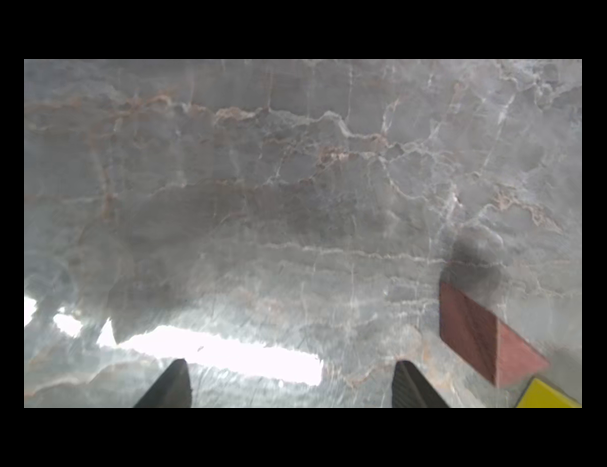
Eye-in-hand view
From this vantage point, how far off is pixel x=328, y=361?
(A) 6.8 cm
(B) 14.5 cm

B

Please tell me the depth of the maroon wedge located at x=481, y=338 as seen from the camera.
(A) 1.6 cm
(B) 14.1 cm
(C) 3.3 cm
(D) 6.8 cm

B

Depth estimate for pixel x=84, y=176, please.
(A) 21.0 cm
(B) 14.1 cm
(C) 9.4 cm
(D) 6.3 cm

C

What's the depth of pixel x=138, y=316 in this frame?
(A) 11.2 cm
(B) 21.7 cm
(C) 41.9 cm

A

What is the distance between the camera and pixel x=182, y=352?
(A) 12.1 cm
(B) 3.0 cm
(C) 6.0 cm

A

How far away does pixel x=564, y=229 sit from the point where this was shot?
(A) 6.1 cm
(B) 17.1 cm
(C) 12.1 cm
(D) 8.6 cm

B

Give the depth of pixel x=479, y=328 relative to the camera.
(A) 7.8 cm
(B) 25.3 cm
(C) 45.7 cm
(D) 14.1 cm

D

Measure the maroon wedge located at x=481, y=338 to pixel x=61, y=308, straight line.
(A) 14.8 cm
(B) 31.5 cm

A

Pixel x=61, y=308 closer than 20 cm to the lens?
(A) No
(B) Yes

B

